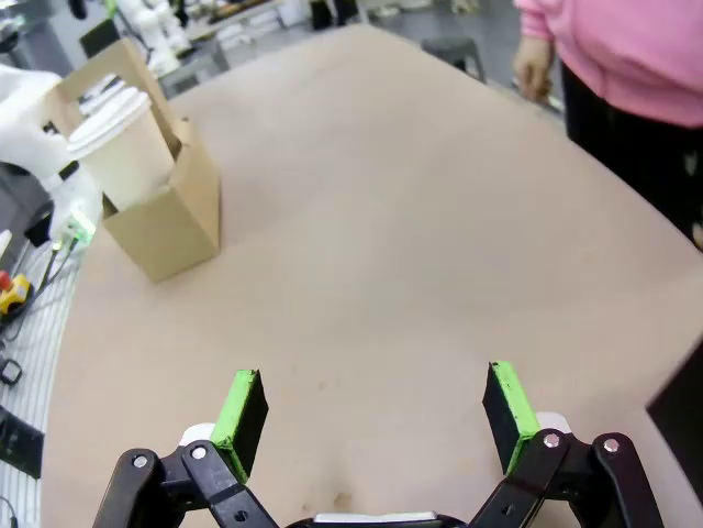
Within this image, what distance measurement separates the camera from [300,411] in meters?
0.248

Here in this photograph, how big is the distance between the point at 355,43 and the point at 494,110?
46.7 cm

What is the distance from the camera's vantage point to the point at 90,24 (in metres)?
3.869

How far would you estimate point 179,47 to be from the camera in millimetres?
2328

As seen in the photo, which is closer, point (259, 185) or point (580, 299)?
point (580, 299)

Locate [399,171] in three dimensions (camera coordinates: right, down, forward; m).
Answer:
(0.048, -0.102, 0.389)

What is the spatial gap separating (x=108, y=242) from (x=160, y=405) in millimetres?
309

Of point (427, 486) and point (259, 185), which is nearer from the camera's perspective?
point (427, 486)

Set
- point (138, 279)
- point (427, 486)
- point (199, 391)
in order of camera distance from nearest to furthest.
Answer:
1. point (427, 486)
2. point (199, 391)
3. point (138, 279)

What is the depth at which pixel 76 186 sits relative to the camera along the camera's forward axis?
708mm

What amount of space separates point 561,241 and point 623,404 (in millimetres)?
135

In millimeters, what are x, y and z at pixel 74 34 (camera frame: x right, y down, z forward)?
(-3850, -3314, 3837)

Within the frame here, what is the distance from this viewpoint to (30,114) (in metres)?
0.565

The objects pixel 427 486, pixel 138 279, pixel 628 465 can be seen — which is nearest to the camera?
pixel 628 465

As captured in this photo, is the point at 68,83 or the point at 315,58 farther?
the point at 315,58

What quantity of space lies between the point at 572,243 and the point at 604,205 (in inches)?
2.32

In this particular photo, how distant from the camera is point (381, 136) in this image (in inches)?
17.50

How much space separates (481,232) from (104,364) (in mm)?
362

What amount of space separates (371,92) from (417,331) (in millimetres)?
408

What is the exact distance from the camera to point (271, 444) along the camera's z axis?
23.7 centimetres

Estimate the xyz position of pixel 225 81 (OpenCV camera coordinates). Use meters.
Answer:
(-0.289, -0.440, 0.817)

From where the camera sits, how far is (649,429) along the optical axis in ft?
0.561

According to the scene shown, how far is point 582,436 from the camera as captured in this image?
0.185 metres
